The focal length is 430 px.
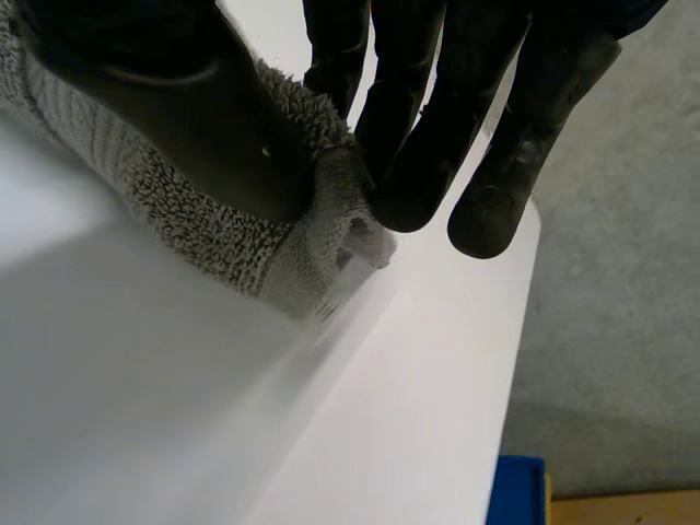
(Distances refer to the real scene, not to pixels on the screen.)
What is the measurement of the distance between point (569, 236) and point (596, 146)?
139mm

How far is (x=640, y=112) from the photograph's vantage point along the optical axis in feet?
1.758

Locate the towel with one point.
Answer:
(209, 234)

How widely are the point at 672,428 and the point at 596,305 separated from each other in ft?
0.900

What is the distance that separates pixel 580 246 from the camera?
2.129 feet

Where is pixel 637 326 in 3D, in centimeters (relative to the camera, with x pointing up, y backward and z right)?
(-10.7, -67.5, 46.0)

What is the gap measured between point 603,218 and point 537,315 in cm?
20.3

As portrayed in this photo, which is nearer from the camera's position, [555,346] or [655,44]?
[655,44]

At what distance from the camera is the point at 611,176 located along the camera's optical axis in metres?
0.584

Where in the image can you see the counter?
(165, 416)

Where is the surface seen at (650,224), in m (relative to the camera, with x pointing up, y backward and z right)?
(0.048, -0.594, 0.423)

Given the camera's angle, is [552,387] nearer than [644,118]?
No

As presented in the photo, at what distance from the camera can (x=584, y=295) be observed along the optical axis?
26.99 inches

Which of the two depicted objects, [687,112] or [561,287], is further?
[561,287]

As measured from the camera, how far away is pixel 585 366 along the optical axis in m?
0.751

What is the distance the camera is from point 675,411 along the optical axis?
719 millimetres

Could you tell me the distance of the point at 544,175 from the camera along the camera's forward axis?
618 millimetres

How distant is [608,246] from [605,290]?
77 mm

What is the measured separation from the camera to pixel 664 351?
67.7cm
